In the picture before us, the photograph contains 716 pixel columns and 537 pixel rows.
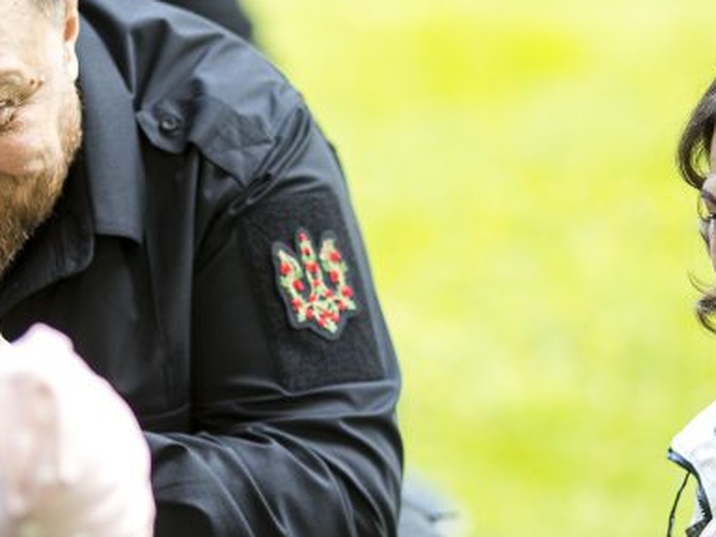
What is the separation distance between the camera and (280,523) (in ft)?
19.7

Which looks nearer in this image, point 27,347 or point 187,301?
point 27,347

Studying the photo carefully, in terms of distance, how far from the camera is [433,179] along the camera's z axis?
13.5m

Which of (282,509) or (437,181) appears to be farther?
(437,181)

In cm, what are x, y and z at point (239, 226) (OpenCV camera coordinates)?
(-17, -6, 637)

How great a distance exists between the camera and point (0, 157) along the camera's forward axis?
5.96 metres

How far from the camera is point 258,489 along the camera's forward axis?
19.7ft

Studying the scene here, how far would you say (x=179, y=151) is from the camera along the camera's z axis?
6.42 metres

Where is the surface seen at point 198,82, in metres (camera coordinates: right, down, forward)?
(-0.23, -0.27, 6.58)

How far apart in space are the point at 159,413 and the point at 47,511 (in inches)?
91.7

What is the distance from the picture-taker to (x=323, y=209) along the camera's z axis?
644cm

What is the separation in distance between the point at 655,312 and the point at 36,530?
8.02m

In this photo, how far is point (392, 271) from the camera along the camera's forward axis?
494 inches

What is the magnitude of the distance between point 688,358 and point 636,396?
373 mm

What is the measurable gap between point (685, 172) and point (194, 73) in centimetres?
100

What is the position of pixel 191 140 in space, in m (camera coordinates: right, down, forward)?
(-0.24, -0.18, 6.41)

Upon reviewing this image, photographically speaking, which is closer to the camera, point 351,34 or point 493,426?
point 493,426

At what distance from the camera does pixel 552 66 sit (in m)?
15.0

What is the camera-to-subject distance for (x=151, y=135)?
643 centimetres

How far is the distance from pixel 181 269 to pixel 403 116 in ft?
26.4

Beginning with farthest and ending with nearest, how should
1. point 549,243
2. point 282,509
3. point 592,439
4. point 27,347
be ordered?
point 549,243 → point 592,439 → point 282,509 → point 27,347

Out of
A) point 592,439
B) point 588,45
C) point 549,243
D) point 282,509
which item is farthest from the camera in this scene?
point 588,45

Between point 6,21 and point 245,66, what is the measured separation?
2.95ft
